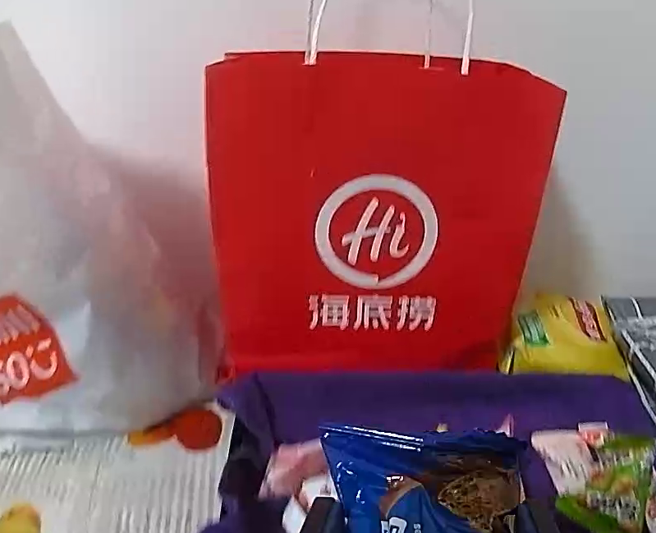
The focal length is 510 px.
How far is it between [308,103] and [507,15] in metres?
0.224

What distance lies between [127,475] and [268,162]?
249mm

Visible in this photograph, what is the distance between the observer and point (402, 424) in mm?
382

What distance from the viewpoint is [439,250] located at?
35.4 centimetres

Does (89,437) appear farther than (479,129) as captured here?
Yes

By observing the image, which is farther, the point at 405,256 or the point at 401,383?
the point at 401,383

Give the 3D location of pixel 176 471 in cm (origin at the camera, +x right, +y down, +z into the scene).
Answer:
(-12.0, 14.7, 35.0)

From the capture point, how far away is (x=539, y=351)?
16.29 inches

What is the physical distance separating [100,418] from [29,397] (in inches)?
2.44

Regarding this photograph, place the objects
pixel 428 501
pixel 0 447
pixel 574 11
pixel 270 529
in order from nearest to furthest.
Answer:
pixel 428 501 < pixel 270 529 < pixel 0 447 < pixel 574 11

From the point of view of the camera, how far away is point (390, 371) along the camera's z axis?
398mm

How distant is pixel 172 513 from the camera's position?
315mm

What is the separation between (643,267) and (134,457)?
56.9 cm

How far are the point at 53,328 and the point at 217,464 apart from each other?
0.160 metres

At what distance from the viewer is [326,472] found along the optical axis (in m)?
0.280

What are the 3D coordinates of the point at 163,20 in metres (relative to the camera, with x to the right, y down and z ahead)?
(-0.145, -0.213, 0.378)

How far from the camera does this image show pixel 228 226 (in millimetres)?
342

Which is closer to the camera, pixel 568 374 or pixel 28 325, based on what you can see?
pixel 28 325

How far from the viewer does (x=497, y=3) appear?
38.7 cm

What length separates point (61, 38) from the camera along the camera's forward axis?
0.371 m

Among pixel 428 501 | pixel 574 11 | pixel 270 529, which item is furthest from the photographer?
pixel 574 11

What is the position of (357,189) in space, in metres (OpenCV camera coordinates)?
(0.018, -0.051, 0.333)

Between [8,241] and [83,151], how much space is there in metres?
0.084
